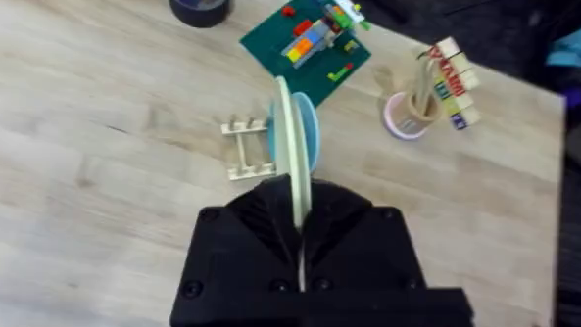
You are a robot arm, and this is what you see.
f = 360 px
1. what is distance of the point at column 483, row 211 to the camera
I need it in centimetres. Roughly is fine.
60 centimetres
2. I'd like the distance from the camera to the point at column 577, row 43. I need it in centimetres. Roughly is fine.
156 centimetres
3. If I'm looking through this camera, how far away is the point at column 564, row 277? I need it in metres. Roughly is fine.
1.49 metres
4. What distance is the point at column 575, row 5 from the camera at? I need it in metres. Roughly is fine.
1.52 metres
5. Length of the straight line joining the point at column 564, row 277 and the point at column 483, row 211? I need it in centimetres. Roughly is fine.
128 centimetres
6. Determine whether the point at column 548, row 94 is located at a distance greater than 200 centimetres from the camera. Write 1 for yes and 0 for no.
0
